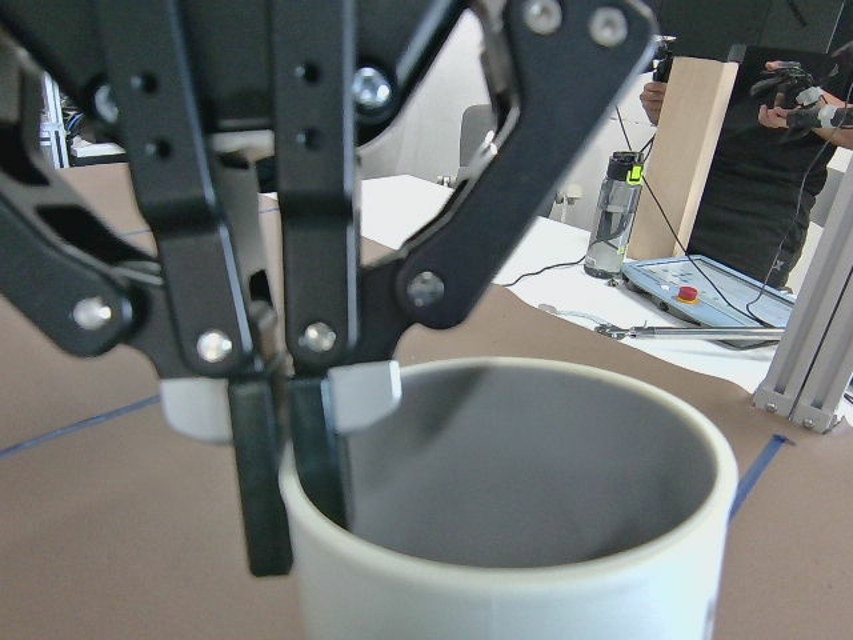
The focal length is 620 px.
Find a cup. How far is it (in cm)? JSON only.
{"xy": [537, 499], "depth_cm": 15.7}
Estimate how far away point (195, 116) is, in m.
0.097
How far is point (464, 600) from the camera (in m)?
0.086
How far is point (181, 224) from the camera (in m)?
0.101
